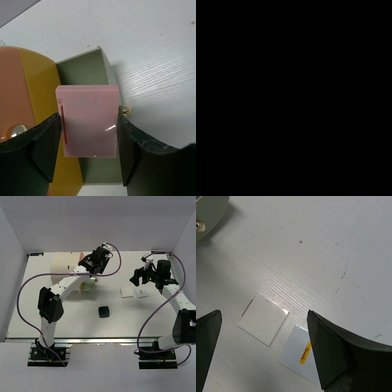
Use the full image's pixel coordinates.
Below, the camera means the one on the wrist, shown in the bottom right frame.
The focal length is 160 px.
Right or left: which way to slide the gripper toward the yellow-labelled tile at (296, 353)? Use a full sentence. The lateral correction needed for the yellow-labelled tile at (296, 353) is to the right.
I want to know the distance between the gripper fingertips and the plain tile at (263, 319). No need to be exact. Use a full sentence. The gap from the gripper tips to the plain tile at (263, 319) is around 16 cm.
how far do the fingers have to go forward to get to the knob at (198, 225)
No need to be exact. Use a full sentence. The fingertips would draw even with the knob at (198, 225) after a forward move of 21 cm.
What advance is still needed to bring the fingertips level with the yellow-labelled tile at (296, 353)? No need to be exact. Use a full sentence. Counting only the direction the gripper points, the yellow-labelled tile at (296, 353) is ahead of the jaw tips by 2 cm.
need to line the fingers up with the knob at (198, 225), which way, left or right? Use a full sentence. Aligning the TCP with the knob at (198, 225) requires a shift to the left.
